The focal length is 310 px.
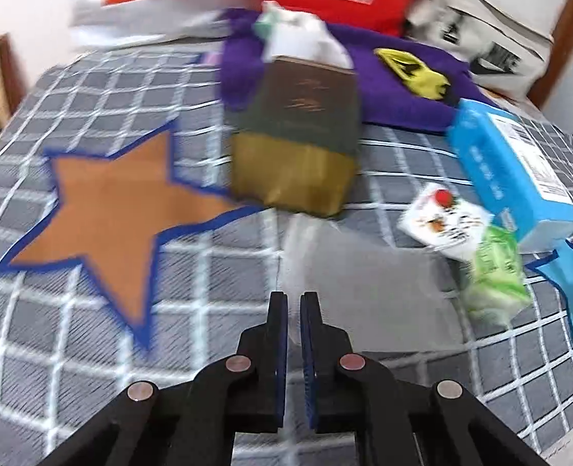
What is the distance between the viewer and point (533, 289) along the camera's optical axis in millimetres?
208

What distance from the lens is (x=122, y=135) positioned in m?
0.24

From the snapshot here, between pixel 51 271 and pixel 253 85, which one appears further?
pixel 253 85

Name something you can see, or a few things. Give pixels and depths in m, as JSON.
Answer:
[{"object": "orange star", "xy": [118, 214], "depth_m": 0.193}]

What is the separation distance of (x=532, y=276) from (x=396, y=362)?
0.550ft

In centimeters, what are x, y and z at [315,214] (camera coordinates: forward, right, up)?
(21.8, 2.0, 1.3)

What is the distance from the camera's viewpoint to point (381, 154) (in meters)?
0.27

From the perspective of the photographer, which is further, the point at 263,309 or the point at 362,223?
the point at 362,223

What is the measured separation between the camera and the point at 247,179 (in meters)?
0.20

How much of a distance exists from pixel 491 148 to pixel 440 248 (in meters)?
0.13

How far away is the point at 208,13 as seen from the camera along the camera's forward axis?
12.85 inches

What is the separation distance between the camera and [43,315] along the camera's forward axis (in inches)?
5.65

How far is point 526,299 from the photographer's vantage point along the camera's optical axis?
170mm

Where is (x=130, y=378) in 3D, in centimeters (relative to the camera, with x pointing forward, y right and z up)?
(13.9, -8.3, -7.8)

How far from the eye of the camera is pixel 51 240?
17.2 centimetres

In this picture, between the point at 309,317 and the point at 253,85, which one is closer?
the point at 309,317

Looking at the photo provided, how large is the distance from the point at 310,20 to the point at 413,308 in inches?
13.51

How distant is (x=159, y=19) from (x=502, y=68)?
56.9 centimetres
